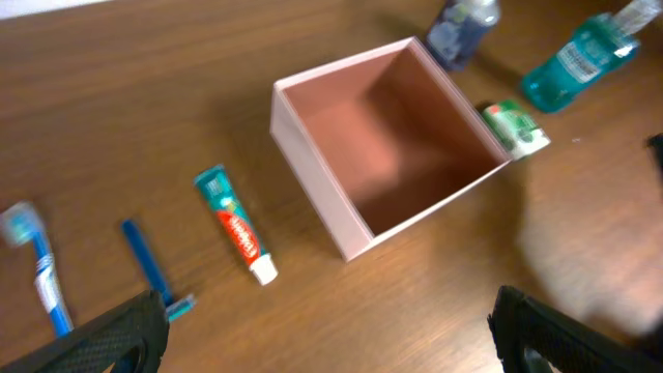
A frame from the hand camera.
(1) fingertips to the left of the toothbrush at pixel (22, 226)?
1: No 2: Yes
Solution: 1
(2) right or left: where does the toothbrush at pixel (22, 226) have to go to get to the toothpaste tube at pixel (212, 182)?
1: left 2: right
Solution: 2
